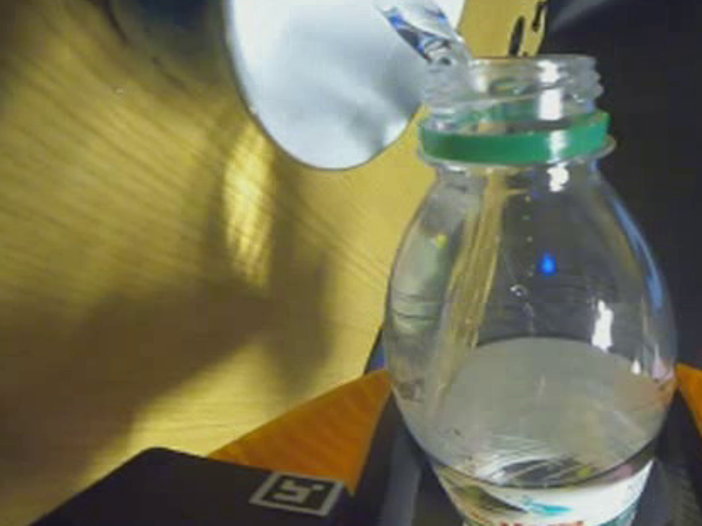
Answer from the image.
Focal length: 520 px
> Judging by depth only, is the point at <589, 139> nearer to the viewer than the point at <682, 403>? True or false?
True
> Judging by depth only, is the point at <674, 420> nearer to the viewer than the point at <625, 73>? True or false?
True
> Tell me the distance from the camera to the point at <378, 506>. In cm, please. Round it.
9 cm
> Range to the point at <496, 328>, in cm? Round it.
9 cm
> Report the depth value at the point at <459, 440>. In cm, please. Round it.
10 cm
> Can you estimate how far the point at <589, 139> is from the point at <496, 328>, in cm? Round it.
4 cm
